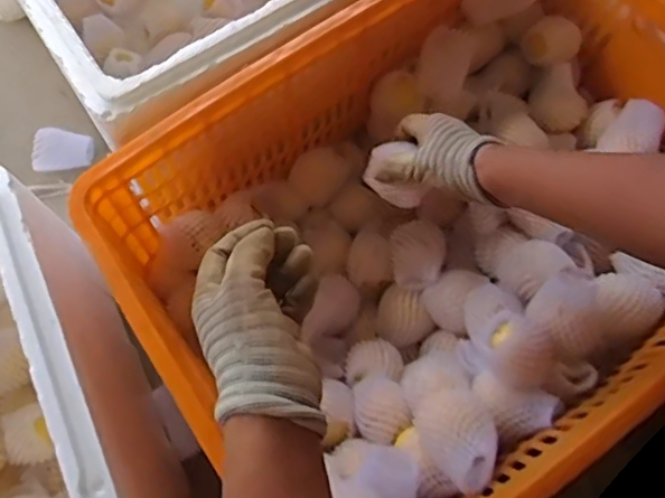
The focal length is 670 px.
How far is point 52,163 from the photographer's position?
895 mm

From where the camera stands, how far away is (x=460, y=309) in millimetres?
700

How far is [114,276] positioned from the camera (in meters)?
0.55

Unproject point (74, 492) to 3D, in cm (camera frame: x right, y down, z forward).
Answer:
(-19.2, 17.7, 50.9)

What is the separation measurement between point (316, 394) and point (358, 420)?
269mm

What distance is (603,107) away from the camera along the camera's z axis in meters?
0.77

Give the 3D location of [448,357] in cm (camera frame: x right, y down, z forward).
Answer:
(10.8, 9.9, 67.0)

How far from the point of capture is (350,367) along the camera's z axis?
0.71m

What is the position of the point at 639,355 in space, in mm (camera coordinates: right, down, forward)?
(253, 84, 598)

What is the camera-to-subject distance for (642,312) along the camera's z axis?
24.77 inches

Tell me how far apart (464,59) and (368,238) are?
23.5cm

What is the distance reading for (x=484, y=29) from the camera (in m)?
0.78

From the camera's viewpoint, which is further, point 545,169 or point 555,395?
point 555,395

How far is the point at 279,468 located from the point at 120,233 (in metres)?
0.37

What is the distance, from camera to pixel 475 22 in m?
0.77

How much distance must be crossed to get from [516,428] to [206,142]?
15.07 inches

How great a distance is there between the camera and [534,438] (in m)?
0.58

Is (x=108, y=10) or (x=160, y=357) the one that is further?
(x=108, y=10)

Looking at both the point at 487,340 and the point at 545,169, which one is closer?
the point at 545,169

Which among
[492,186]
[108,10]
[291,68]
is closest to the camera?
[492,186]

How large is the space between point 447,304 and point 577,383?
141mm

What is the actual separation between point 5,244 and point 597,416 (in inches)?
19.58

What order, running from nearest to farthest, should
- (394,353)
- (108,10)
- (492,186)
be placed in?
(492,186) → (394,353) → (108,10)
